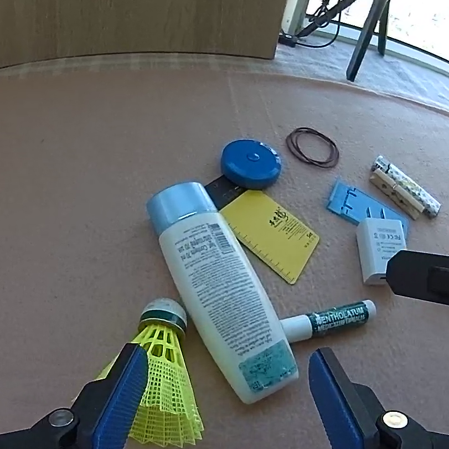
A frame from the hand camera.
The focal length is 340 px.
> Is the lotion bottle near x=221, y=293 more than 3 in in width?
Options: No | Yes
No
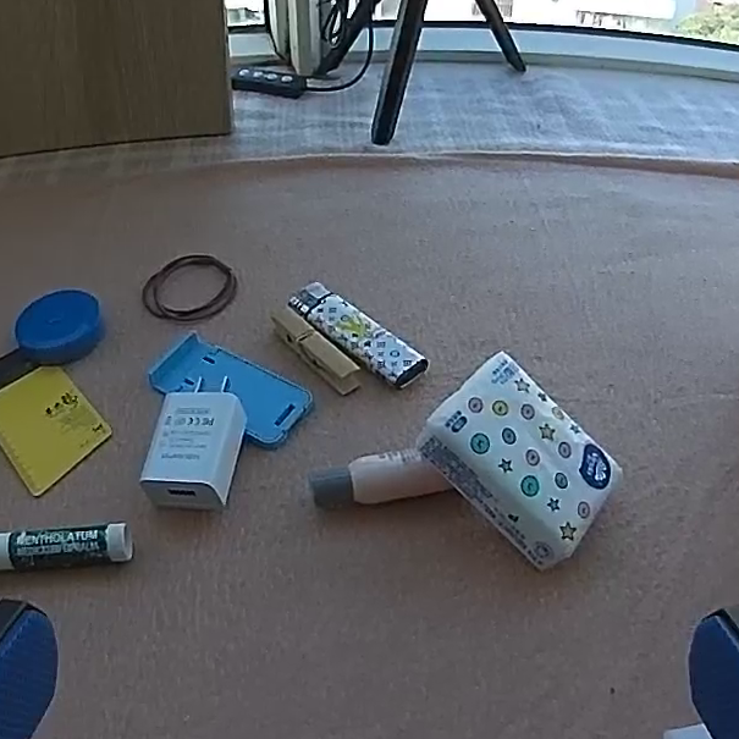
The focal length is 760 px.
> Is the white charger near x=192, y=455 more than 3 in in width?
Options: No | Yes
No
